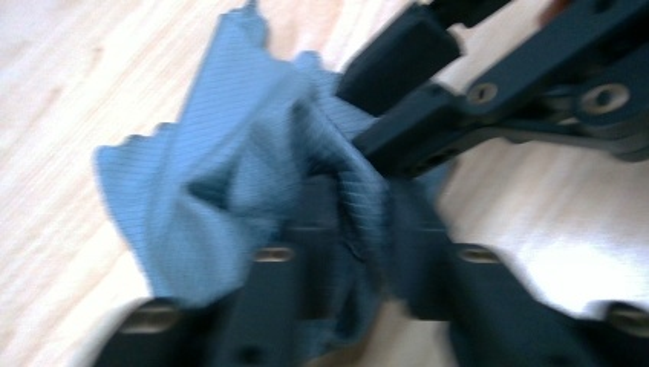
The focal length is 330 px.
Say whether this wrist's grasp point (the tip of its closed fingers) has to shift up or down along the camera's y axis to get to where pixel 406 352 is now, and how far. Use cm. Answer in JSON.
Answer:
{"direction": "down", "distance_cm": 4.6}

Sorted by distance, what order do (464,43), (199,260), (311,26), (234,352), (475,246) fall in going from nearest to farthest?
(234,352) → (475,246) → (199,260) → (464,43) → (311,26)

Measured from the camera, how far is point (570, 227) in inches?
4.28

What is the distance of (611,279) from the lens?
3.98 inches

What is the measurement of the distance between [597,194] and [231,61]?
14.9 centimetres

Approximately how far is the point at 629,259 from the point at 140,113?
0.208 meters

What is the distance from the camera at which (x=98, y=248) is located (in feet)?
0.469

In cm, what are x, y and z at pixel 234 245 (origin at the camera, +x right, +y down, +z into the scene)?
(-2.6, 1.8, 9.7)

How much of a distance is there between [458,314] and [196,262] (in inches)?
2.96

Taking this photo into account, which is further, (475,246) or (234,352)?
(475,246)

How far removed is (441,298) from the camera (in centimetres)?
6.9

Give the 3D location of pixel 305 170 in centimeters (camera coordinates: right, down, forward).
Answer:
(-0.6, -0.4, 9.7)

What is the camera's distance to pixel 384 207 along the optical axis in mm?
85

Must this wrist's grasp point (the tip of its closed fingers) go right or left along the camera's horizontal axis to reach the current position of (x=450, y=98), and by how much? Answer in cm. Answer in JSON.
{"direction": "right", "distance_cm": 1.9}

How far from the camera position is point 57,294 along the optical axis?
0.454ft

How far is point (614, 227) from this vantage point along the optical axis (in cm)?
10.6

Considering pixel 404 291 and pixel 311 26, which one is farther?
pixel 311 26

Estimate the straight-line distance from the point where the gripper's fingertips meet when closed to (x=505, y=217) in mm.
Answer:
53

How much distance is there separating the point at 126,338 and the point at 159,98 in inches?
5.75

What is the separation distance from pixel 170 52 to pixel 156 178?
94mm

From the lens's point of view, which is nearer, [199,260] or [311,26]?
[199,260]

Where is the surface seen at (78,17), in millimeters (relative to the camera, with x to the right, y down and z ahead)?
(-158, -107, 212)

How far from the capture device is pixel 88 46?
199 mm

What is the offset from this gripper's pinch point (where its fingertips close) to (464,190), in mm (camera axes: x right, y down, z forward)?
(41, -5, 7)

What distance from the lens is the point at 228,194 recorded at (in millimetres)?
111

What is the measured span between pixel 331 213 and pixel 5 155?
0.201 metres

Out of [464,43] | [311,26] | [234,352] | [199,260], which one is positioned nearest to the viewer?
[234,352]
